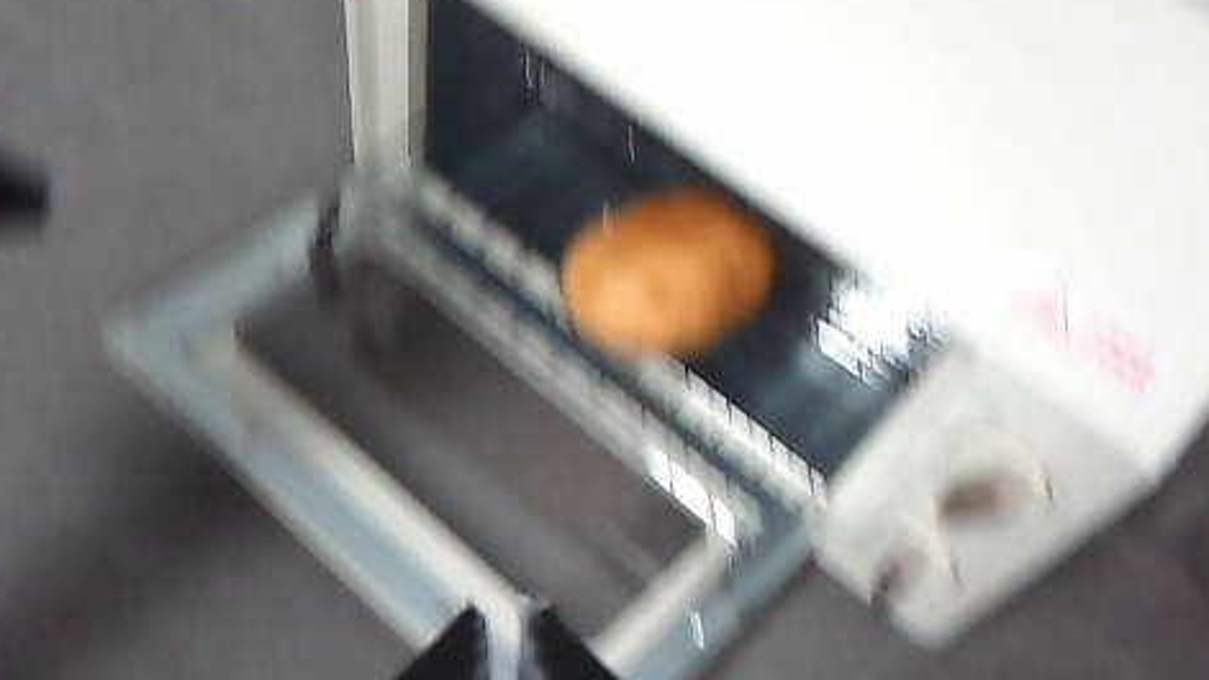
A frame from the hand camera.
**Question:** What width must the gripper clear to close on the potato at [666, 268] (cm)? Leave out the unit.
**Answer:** 9.5

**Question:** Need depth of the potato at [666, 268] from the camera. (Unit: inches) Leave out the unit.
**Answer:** 19.8

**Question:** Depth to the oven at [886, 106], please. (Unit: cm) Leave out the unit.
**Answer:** 39.1

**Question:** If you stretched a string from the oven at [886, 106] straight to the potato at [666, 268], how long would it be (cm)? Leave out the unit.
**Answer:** 13.3

